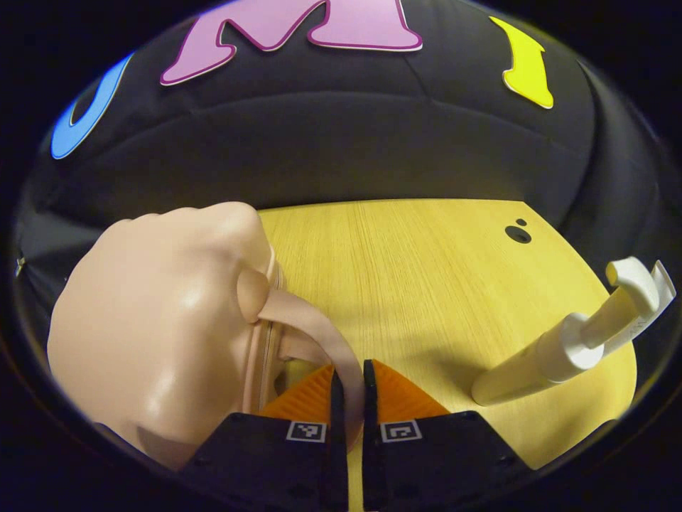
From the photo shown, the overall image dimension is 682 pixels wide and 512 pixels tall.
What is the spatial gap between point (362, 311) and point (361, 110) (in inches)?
11.87

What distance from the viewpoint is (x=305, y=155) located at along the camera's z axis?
0.313m

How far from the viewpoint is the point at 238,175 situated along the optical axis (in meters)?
0.322

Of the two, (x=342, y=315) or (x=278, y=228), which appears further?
(x=278, y=228)

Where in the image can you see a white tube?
(663,284)

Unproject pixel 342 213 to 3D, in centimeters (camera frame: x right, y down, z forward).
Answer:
(0.1, -7.9, 36.8)

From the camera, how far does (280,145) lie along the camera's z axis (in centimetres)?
29.3

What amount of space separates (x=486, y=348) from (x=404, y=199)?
322 millimetres

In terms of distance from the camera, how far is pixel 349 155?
319 mm

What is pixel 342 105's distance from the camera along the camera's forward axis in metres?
0.251

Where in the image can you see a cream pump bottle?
(560, 352)

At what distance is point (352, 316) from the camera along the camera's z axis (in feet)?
0.766

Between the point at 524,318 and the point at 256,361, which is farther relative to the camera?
the point at 524,318

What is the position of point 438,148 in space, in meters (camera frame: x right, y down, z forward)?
(0.156, -0.201, 0.308)

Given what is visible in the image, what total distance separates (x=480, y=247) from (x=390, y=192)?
18.8 cm

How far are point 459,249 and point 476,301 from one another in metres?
0.100

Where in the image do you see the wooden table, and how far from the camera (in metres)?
(410, 270), 0.276 metres

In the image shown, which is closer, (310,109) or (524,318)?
(524,318)

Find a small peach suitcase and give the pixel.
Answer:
(162, 327)

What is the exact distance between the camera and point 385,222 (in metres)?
0.346

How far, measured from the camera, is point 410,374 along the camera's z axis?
0.587ft
